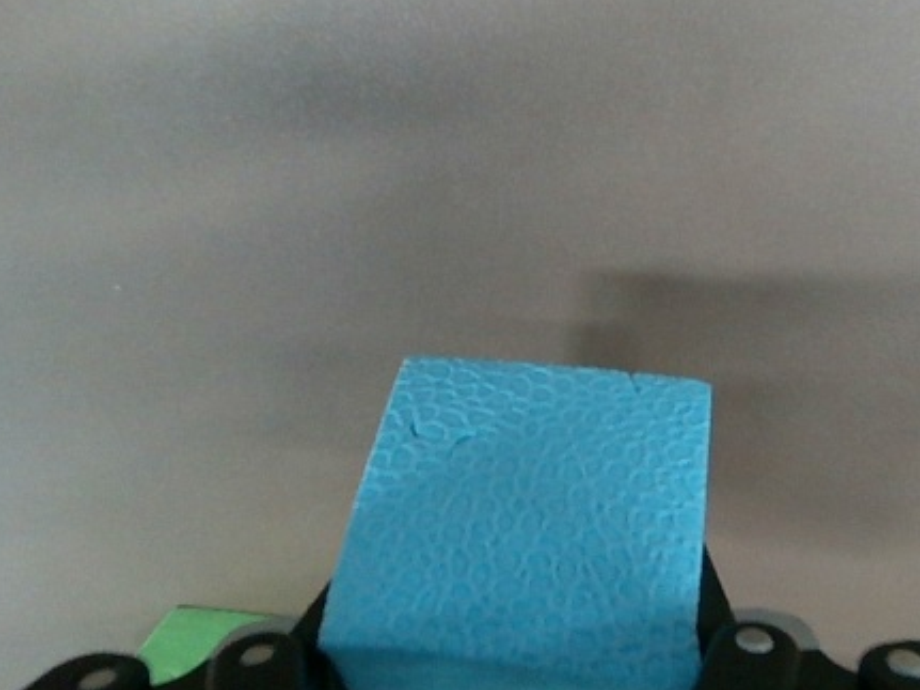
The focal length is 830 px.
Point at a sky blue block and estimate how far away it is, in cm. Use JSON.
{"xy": [517, 586], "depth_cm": 12.0}
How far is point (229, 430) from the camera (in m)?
0.24
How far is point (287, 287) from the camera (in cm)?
22.0
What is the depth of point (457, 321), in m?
0.21
